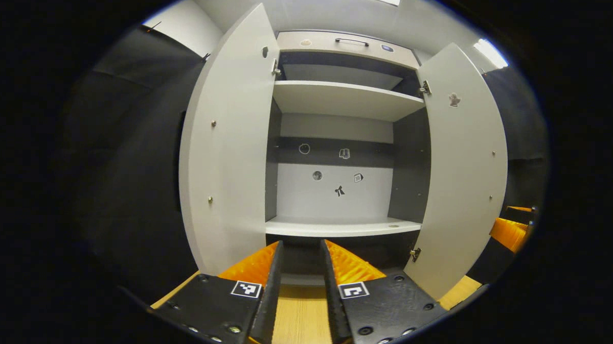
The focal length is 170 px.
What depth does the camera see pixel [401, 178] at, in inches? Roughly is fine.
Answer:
approx. 21 in
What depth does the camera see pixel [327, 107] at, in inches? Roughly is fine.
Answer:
approx. 20 in
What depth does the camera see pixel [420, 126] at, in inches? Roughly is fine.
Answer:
approx. 16 in
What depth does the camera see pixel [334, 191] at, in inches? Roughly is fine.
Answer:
approx. 25 in
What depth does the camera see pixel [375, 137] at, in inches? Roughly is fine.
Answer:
approx. 24 in
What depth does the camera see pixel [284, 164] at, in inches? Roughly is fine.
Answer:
approx. 25 in
